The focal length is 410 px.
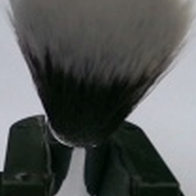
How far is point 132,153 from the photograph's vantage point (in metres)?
0.08

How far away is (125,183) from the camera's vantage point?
77mm

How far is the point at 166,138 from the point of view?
0.981ft

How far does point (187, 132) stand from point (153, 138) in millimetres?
24

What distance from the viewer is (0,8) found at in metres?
0.45

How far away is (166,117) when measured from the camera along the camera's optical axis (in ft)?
1.03

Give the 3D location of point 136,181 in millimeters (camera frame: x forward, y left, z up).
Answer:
(73, -7, -15)

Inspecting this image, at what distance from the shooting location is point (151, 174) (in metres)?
0.08

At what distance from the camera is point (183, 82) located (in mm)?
343

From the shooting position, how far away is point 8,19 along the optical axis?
42.8 cm

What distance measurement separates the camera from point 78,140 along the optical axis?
78mm

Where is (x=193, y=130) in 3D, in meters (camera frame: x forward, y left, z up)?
(0.303, -0.066, -0.024)

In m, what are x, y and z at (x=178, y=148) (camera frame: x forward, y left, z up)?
(0.292, -0.053, -0.035)
